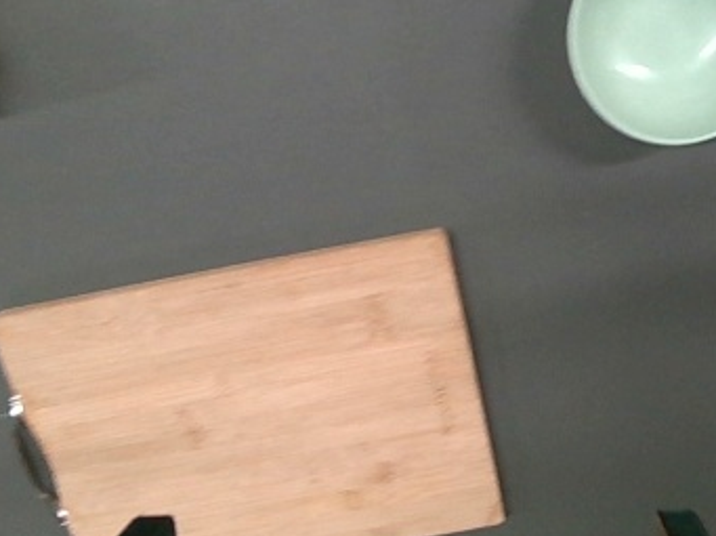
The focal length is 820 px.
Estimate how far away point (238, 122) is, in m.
0.547
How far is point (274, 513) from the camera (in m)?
0.623
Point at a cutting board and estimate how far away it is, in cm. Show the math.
Location: (284, 404)
Opposite edges: (45, 454), (475, 375)
Span in pixels = √((475 − 45)² + (454 − 375)²) = 437 px
Real span ≈ 32.7 cm
Distance = focal length × real span / span in pixels = 820 × 32.7 / 437 = 61.4 cm
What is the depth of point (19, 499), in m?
0.627
